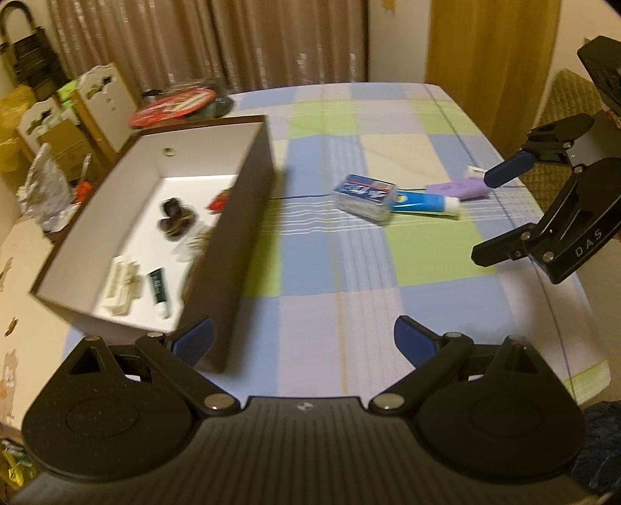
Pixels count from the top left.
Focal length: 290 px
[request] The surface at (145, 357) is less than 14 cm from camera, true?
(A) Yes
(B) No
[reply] (A)
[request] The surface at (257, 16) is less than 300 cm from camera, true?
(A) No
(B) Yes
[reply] (B)
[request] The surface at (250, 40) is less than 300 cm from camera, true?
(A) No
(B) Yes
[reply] (B)
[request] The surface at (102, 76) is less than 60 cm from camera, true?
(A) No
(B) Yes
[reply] (A)
